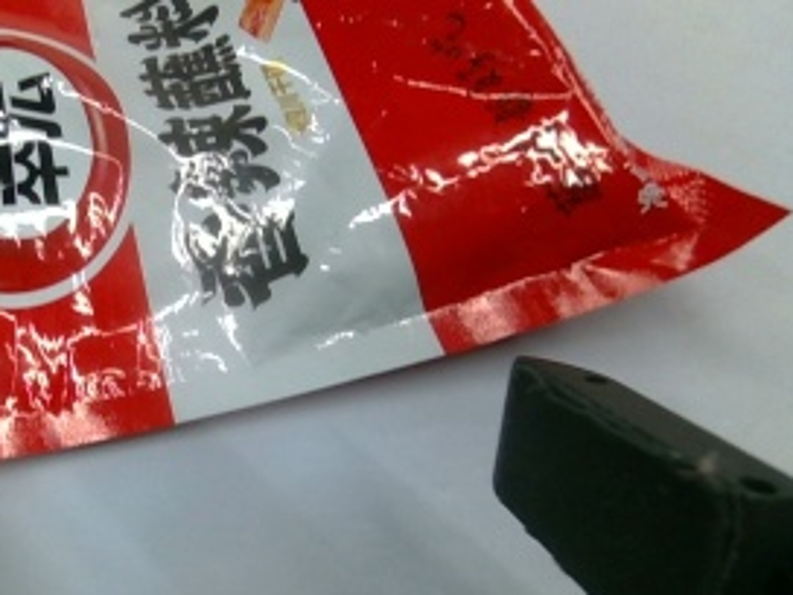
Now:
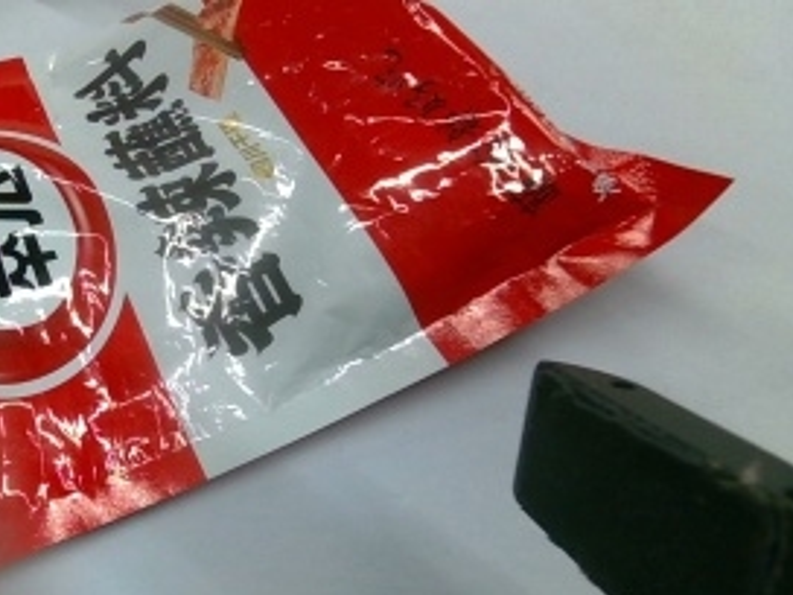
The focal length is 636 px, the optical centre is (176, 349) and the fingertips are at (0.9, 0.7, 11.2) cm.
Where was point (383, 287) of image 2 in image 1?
[394, 262]
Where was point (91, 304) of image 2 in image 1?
[94, 228]
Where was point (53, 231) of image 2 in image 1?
[71, 147]
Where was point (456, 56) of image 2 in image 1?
[522, 32]
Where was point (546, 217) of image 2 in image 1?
[581, 219]
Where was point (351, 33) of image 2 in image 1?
out of view
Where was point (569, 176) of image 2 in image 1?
[616, 180]
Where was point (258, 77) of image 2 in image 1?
[311, 23]
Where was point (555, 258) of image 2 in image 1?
[581, 264]
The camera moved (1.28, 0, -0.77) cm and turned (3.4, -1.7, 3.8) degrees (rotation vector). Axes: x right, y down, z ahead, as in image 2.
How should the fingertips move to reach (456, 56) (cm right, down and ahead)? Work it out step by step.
In image 1: (522, 32)
Lens distortion: small
Without the rotation = (522, 32) rotated by (-3.4, 1.7, -3.8) degrees = (516, 51)
Disparity in x = 516 - 456 = 60 px
Pixels from centre = 516 - 176 = 340 px
Depth = (focal length * move right - pixels from centre * move ahead) / disparity = (636 * 1.28 - 340 * (-0.77)) / 60 = (814.08 - (-261.8)) / 60 = 1075.88 / 60 = 17.9 cm
Right of the camera = (x - centre x) * depth / focal length = (456 - 176) * 17.9 / 636 = 7.9 cm
Down from the camera = (y - centre y) * depth / focal length = (56 - 349) * 17.9 / 636 = -8.2 cm
Offset = (right, down, depth) - fingertips = (7.9, -8.2, 17.9) - (0.9, 0.7, 11.2) = (7.0, -8.9, 6.7) cm
If I closed now, would that point be between the fingertips? no
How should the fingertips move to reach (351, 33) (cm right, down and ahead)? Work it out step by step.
In image 1: out of view, so can't triangulate
Depth by eye ~ 18.3 cm
Right of the camera = (x - centre x) * depth / focal length = (351 - 176) * 18.3 / 636 = 5.0 cm
Down from the camera = (y - centre y) * depth / focal length = (33 - 349) * 18.3 / 636 = -9.1 cm
Offset = (right, down, depth) - fingertips = (5.0, -9.1, 18.3) - (0.9, 0.7, 11.2) = (4.1, -9.8, 7.1) cm
If I closed now, would that point be between the fingertips? no
